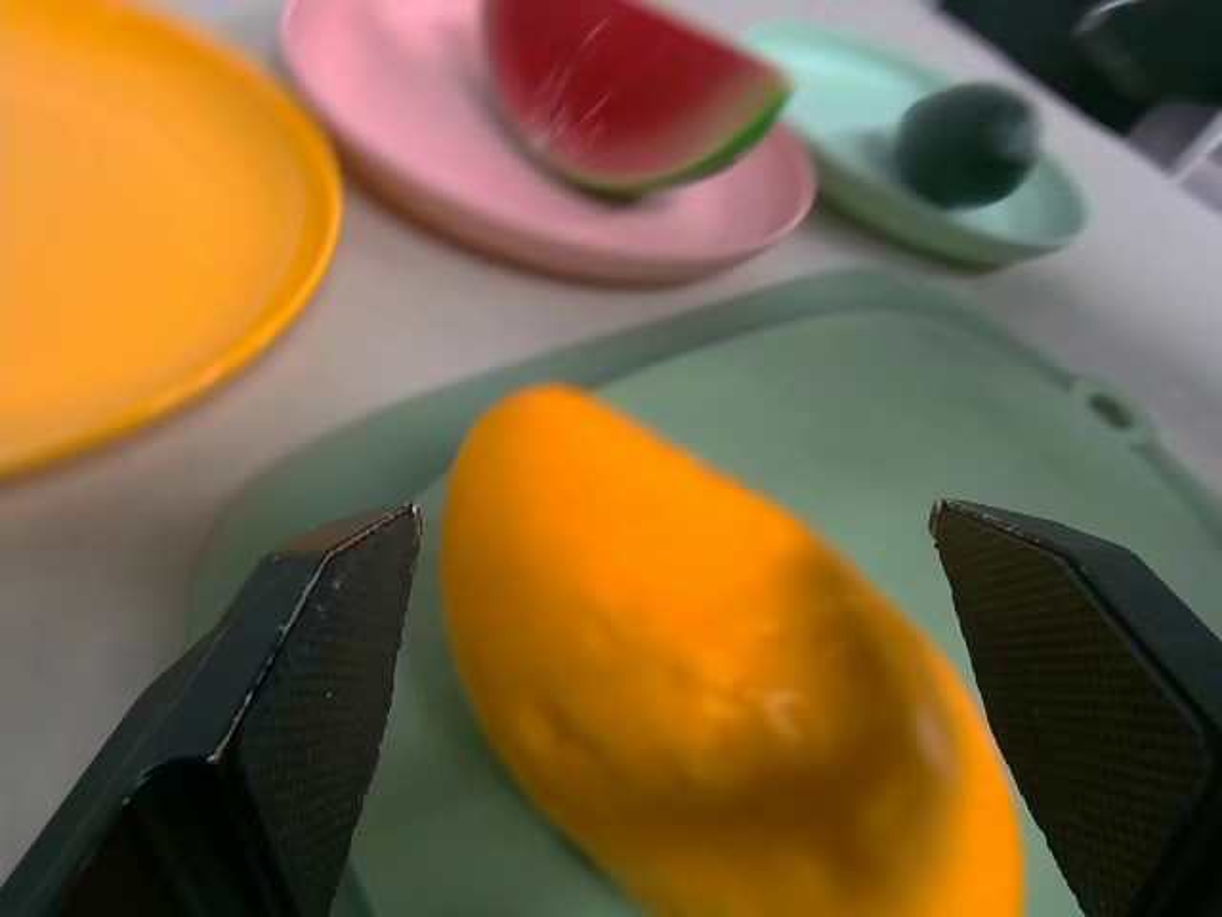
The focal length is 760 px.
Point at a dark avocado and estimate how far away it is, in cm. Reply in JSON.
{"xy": [970, 146], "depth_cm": 33.3}
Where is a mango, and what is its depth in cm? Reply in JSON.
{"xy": [709, 667], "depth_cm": 9.5}
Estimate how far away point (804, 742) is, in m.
0.09
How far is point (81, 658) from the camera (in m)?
0.13
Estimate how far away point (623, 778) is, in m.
0.09
